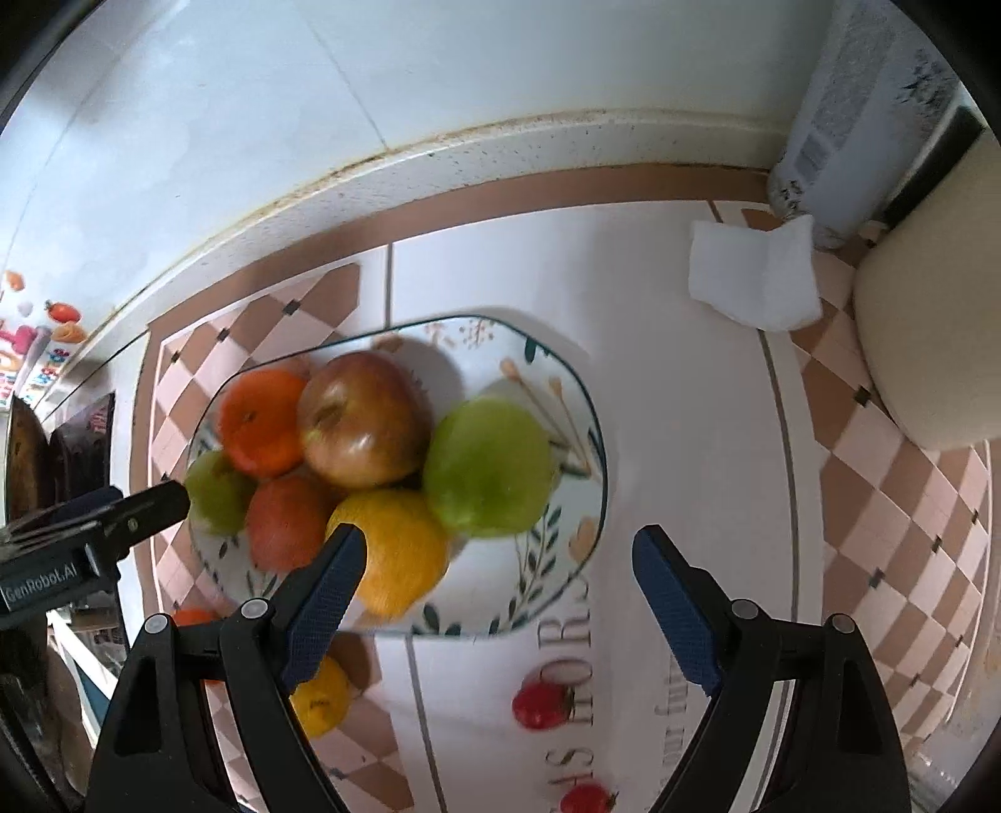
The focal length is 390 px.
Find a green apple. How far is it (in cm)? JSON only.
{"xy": [488, 467], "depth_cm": 14.3}
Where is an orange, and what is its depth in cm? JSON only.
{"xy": [258, 433], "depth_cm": 17.2}
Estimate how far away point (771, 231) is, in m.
0.18
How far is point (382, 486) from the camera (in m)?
0.16
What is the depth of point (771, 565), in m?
0.16
